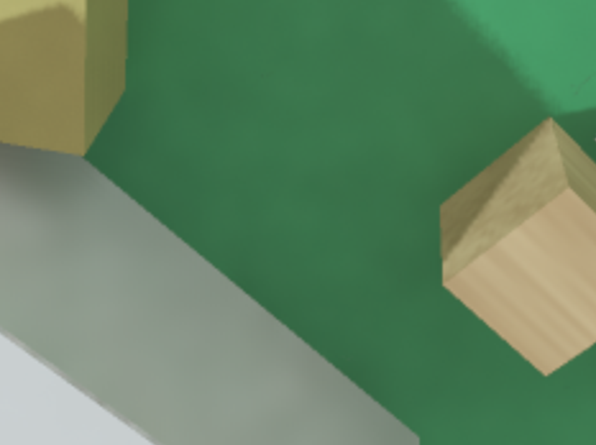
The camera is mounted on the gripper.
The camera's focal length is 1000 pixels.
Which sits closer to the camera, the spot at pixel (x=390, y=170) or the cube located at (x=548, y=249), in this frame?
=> the cube located at (x=548, y=249)
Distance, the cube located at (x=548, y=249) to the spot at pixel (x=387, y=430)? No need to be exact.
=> about 9 centimetres
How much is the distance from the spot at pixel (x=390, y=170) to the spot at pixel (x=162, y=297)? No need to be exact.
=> about 6 centimetres
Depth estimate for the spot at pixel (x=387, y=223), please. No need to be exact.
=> about 26 centimetres
